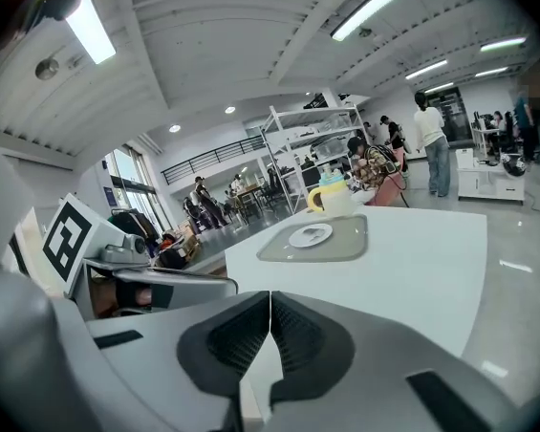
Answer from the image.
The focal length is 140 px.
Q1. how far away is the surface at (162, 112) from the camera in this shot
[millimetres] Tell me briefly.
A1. The surface at (162, 112) sits 1614 mm from the camera.

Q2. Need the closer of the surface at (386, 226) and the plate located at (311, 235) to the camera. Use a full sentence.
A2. Comparing the surface at (386, 226) and the plate located at (311, 235), the smaller distance from the camera belongs to the surface at (386, 226).

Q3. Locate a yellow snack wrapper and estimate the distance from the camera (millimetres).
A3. I can't answer that: there isn't a yellow snack wrapper in the photo.

